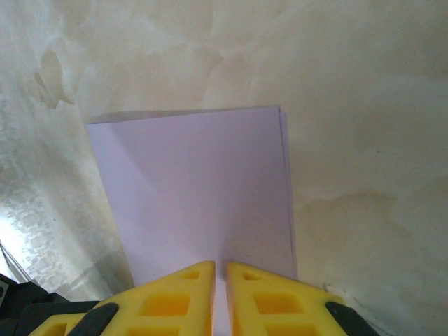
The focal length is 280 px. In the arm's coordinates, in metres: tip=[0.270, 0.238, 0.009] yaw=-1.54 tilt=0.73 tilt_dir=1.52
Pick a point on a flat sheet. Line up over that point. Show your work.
Flat sheet: pixel (196, 182)
Where the gripper would land: (226, 274)
Error right in the picture: about -0.012 m
Error up in the picture: about 0.031 m
Picture right, in the arm's axes = (cos(yaw), sin(yaw)) = (cos(-1.54), sin(-1.54)) = (0.031, -1.000)
Picture up, in the arm's axes = (-sin(yaw), cos(yaw)) = (1.000, 0.031)
Move = error right * picture right + error up * picture up = -0.012 * (0.031, -1.000) + 0.031 * (1.000, 0.031) = (0.031, 0.013) m
Goal = tip + move = (0.270, 0.238) + (0.031, 0.013) = (0.301, 0.251) m
Distance to move = sqrt(0.031^2 + 0.013^2) = 0.034 m
Lined up already (within 0.02 m)? 0.034 >= 0.02, so no
